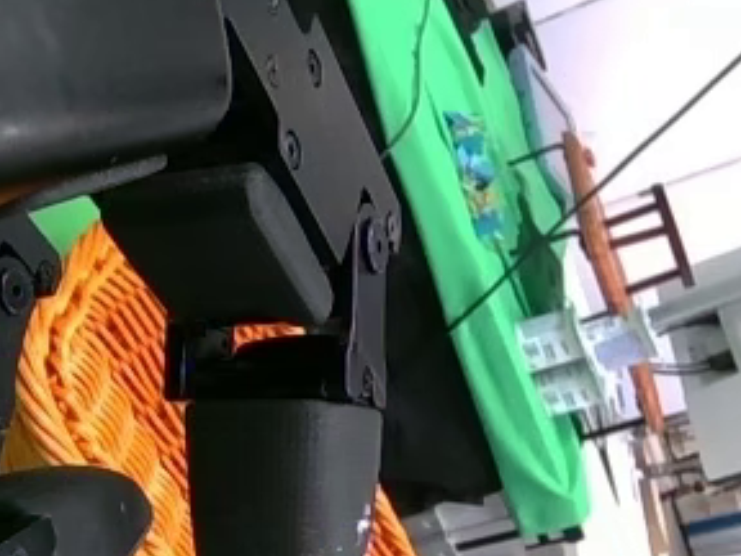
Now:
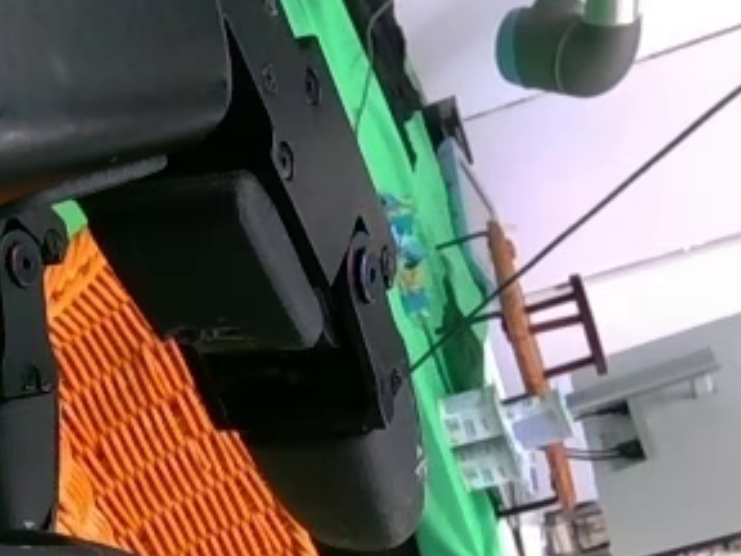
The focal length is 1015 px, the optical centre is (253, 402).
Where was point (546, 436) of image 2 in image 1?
[630, 356]
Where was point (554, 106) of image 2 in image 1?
[632, 2]
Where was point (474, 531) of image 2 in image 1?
[557, 457]
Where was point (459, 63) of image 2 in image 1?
out of view
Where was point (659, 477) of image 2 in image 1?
out of view
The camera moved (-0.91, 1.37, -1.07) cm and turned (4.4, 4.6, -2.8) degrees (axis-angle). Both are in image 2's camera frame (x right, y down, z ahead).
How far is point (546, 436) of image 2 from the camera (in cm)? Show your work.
Match in image 1: (630, 356)
Lens distortion: small
Without the rotation = (630, 356) rotated by (-4.4, -4.6, 2.8) degrees = (540, 450)
Parallax in y = 450 - 436 = 14 px
Pixels from centre = 450 - 402 = 48 px
Depth = (focal length × move down - pixels from centre × move ahead) / parallax = (1015 × 1.37 - 48 × (-1.07)) / 14 = (1390.55 - (-51.36)) / 14 = 1441.91 / 14 = 103.0 cm
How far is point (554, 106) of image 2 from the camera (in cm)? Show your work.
Match in image 1: (632, 2)
Lens distortion: small
Without the rotation = (632, 2) rotated by (-4.4, -4.6, 2.8) degrees = (549, 115)
Parallax in y = 115 - 106 = 9 px, too small to triangulate
Depth by eye ≈ 182.7 cm
